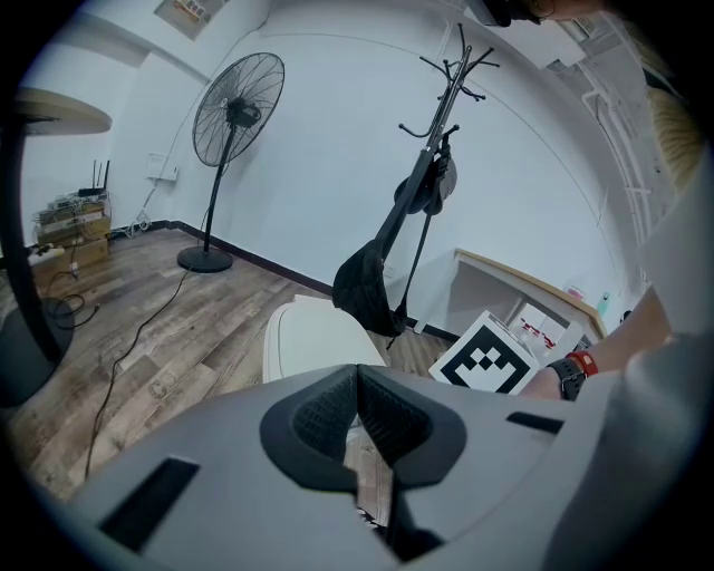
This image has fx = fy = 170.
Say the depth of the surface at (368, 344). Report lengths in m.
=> 0.360 m.
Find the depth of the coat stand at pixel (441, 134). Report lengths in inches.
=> 19.6 in.
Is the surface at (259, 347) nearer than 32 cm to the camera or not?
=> Nope.
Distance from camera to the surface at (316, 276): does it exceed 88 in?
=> Nope.
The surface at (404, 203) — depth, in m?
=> 0.590 m.
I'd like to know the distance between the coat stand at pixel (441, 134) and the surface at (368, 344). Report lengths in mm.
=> 790 mm.
